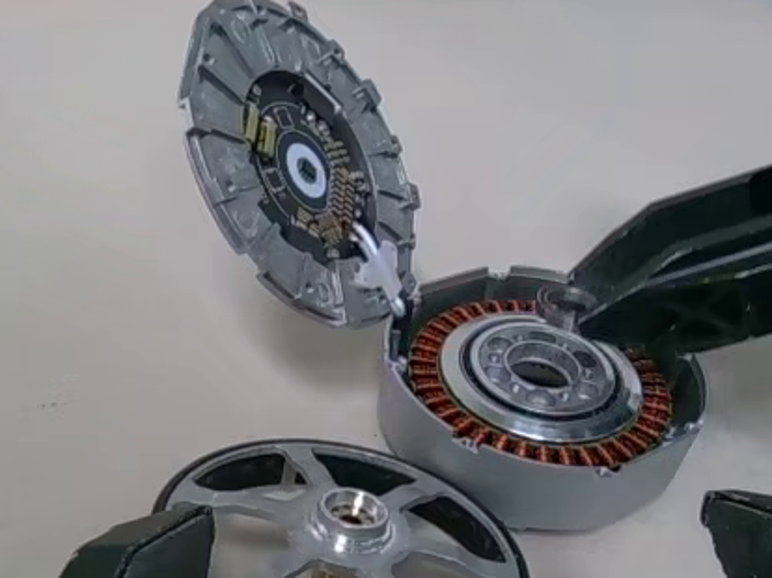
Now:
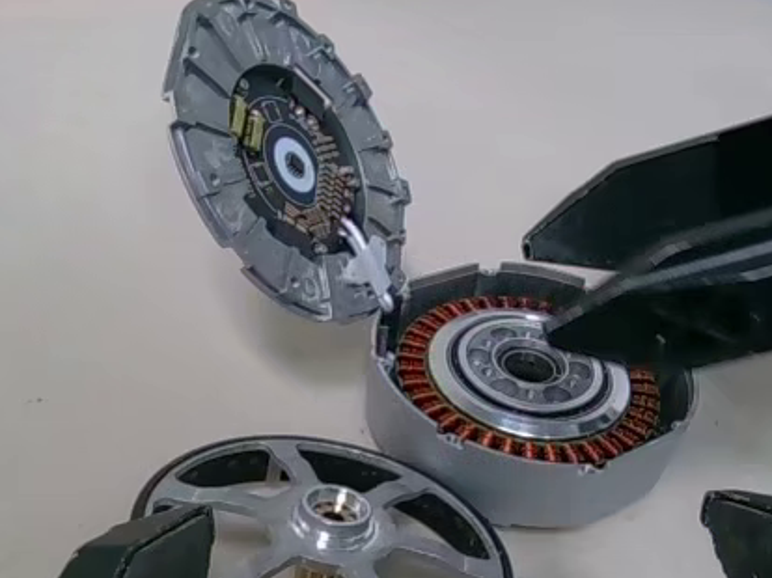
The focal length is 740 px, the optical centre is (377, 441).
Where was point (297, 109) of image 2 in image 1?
[308, 114]
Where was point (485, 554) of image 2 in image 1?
[501, 557]
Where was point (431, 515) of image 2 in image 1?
[446, 518]
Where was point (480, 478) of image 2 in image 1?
[494, 481]
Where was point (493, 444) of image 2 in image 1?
[507, 448]
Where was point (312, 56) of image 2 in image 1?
[322, 62]
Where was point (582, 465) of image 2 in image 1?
[597, 467]
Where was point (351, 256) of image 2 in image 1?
[363, 261]
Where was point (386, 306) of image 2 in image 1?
[398, 311]
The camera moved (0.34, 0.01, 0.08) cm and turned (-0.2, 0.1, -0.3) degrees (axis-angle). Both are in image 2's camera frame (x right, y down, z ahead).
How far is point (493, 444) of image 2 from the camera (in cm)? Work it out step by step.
Same point in image 1: (507, 448)
Lens distortion: small
Without the rotation = (507, 448) rotated by (0.2, -0.1, 0.3) degrees = (506, 446)
Disparity in x = 506 - 493 = 13 px
Pixels from centre = 506 - 377 = 129 px
Depth = (focal length · move right - pixels from centre · move ahead) / disparity = (740 · 0.34 - 129 · 0.08) / 13 = (251.6 - 10.32) / 13 = 241.28 / 13 = 18.6 cm
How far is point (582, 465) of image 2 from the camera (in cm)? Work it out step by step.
Same point in image 1: (597, 467)
Lens distortion: small
Without the rotation = (597, 467) rotated by (0.2, -0.1, 0.3) degrees = (595, 466)
Disparity in x = 595 - 582 = 13 px
Pixels from centre = 595 - 377 = 218 px
Depth = (focal length · move right - pixels from centre · move ahead) / disparity = (740 · 0.34 - 218 · 0.08) / 13 = (251.6 - 17.44) / 13 = 234.16 / 13 = 18.0 cm
